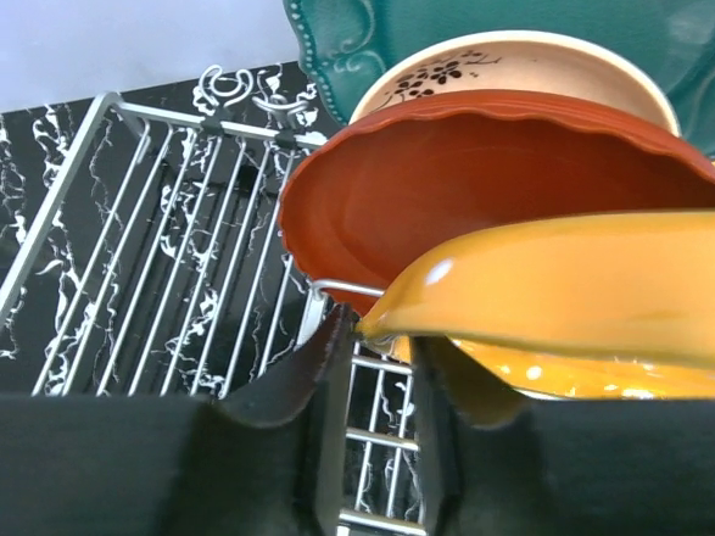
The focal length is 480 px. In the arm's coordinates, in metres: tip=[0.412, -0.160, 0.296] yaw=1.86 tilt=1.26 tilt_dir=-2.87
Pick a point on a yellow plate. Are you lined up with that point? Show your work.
Yellow plate: pixel (659, 289)
Where the gripper would land, going straight down: (385, 319)
Error right in the picture: about 0.038 m
Error up in the picture: about -0.016 m, after correcting for the viewing angle (in raw pixels, the point is above the landing spot)
Picture right, in the arm's axes = (cos(yaw), sin(yaw)) = (cos(1.86), sin(1.86)) = (-0.285, 0.958)
Picture up, in the arm's axes = (-sin(yaw), cos(yaw)) = (-0.958, -0.285)
Move = error right * picture right + error up * picture up = 0.038 * (-0.285, 0.958) + (-0.016) * (-0.958, -0.285) = (0.004, 0.041) m
Target = tip + move = (0.412, -0.160) + (0.004, 0.041) = (0.416, -0.119) m
Distance to move = sqrt(0.004^2 + 0.041^2) = 0.041 m
Lined up (within 0.02 m)? 0.041 >= 0.02, so no
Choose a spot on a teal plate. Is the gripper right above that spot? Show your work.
Teal plate: pixel (697, 22)
Where the gripper would land, going straight down: (385, 319)
Error right in the picture: about 0.113 m
Error up in the picture: about 0.109 m
Picture right, in the arm's axes = (cos(yaw), sin(yaw)) = (cos(1.86), sin(1.86)) = (-0.285, 0.958)
Picture up, in the arm's axes = (-sin(yaw), cos(yaw)) = (-0.958, -0.285)
Move = error right * picture right + error up * picture up = 0.113 * (-0.285, 0.958) + 0.109 * (-0.958, -0.285) = (-0.137, 0.077) m
Target = tip + move = (0.412, -0.160) + (-0.137, 0.077) = (0.275, -0.083) m
Distance to move = sqrt((-0.137)^2 + 0.077^2) = 0.157 m
Lined up (within 0.02 m)? 0.157 >= 0.02, so no
